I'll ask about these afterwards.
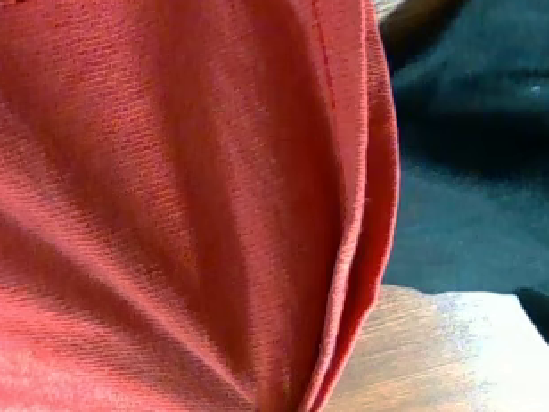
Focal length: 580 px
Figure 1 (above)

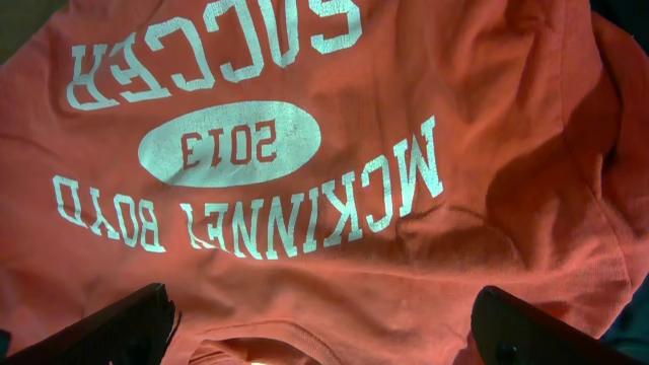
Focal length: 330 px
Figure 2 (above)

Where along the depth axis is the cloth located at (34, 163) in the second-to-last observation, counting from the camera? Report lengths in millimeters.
122
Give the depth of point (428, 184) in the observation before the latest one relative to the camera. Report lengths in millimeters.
132
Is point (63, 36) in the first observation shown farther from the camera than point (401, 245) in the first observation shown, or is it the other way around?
point (401, 245) in the first observation shown
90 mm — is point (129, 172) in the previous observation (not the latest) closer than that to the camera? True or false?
False
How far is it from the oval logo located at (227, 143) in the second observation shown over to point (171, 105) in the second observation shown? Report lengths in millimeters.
55
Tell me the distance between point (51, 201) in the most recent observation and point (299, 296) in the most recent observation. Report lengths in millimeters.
228
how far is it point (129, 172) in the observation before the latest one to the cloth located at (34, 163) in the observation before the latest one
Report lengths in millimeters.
20
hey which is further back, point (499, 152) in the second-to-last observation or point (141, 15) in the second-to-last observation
point (499, 152) in the second-to-last observation
